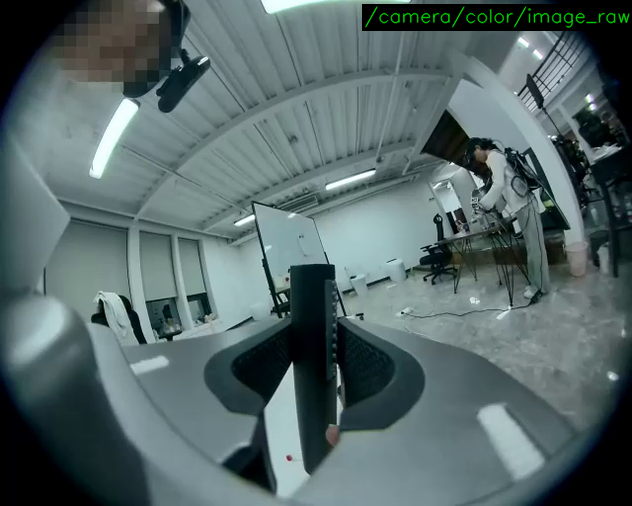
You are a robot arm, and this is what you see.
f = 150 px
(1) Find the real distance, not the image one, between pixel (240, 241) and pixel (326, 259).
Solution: 11.1 ft
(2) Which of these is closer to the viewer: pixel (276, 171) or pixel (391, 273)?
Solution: pixel (276, 171)
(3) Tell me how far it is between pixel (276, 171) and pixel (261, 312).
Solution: 12.0 ft
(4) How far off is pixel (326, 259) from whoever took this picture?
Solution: 7.5 ft
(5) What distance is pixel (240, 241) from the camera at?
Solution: 14.7 ft
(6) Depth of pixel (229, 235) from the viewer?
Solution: 14.1 ft
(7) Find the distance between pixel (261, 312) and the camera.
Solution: 13.0 ft
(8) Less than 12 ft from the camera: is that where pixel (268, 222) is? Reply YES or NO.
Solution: YES
